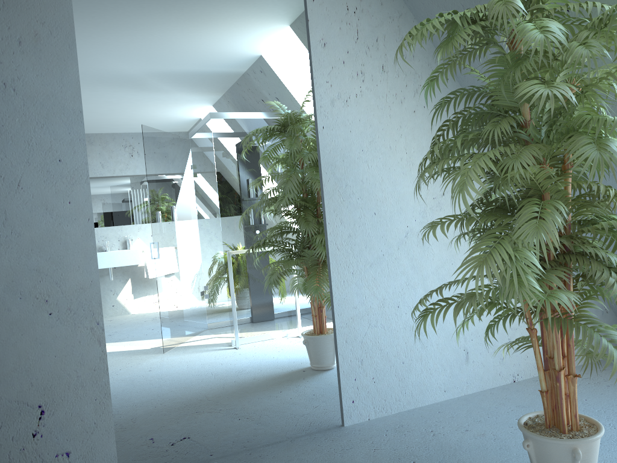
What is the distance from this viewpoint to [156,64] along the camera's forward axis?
2429 mm

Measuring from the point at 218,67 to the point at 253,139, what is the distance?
0.37m

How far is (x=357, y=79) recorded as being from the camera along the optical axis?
111 inches

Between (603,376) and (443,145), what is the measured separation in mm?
2117

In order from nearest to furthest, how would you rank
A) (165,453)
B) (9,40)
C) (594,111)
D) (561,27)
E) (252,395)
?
(561,27)
(594,111)
(9,40)
(165,453)
(252,395)

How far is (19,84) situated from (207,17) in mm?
881

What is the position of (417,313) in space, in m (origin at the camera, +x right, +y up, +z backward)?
(0.60, -0.45, -2.94)

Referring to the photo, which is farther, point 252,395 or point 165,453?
point 252,395

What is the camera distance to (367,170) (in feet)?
9.28

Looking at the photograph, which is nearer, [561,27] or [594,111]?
[561,27]

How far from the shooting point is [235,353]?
2552 mm

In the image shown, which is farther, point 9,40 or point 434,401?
point 434,401

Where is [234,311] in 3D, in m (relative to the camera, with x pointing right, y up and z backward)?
(-0.35, -0.38, -2.55)

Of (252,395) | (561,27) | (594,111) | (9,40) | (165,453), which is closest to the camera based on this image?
(561,27)

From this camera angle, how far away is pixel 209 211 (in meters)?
2.51

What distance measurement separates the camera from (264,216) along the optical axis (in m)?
2.62

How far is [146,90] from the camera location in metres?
2.41

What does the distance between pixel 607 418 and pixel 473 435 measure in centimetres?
67

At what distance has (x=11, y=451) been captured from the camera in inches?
85.4

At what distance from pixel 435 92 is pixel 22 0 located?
207 centimetres

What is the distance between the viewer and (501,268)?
1580 mm

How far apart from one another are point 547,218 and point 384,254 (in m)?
1.28

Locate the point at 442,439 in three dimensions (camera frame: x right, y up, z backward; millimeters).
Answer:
(626, -971, -2493)
